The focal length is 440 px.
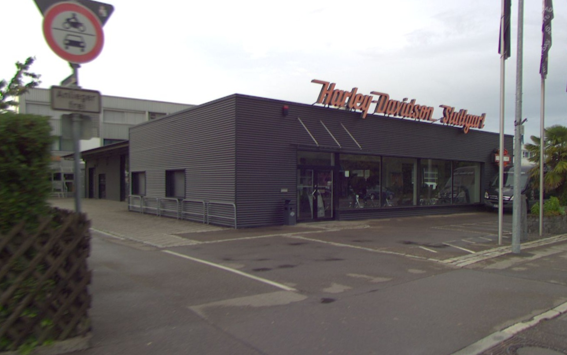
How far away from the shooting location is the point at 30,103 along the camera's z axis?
1759 inches

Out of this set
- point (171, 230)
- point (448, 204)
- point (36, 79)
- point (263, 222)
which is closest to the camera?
point (36, 79)

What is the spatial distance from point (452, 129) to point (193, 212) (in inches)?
537

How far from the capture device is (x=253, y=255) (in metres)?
9.02

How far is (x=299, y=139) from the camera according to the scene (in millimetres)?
16152

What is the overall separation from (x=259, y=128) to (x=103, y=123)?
38650 millimetres

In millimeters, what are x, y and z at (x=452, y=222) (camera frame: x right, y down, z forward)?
(6593, 1694, 17074)

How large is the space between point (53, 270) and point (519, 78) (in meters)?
10.1

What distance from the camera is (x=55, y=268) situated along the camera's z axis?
23.8 ft

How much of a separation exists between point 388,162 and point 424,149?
2.79 meters

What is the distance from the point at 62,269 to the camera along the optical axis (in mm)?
7289

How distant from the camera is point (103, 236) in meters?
12.9

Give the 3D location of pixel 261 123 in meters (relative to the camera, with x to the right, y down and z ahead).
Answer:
(-0.76, -1.78, 15.16)

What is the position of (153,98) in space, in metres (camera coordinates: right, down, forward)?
(-15.22, -8.94, 51.49)

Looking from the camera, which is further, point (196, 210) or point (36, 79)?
point (196, 210)

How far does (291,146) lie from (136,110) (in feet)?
129

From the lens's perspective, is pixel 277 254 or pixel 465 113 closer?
pixel 277 254

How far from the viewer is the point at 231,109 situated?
48.7 ft

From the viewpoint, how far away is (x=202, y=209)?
16.6 meters

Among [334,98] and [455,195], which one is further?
[455,195]

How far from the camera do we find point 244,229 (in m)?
14.1

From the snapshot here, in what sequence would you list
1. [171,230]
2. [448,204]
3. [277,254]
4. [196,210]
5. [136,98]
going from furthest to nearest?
[136,98], [448,204], [196,210], [171,230], [277,254]

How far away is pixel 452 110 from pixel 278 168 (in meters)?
11.1
